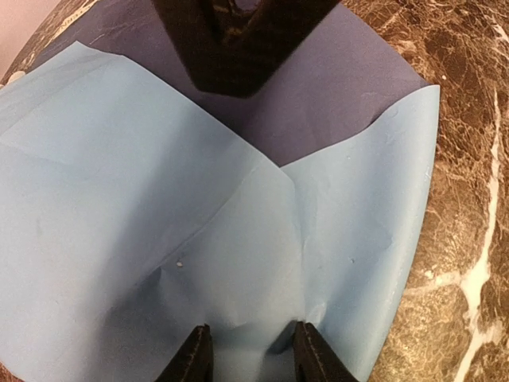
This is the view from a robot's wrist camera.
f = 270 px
- I'm aiming for the paper at 149,226: left or right from here?
- left
- Which vertical adjustment, up or down in the camera picture, aims the jaws straight at the paper at 149,226?
- up
- How far forward must the end effector still travel before its fingertips come level with the paper at 149,226?
- 39 mm
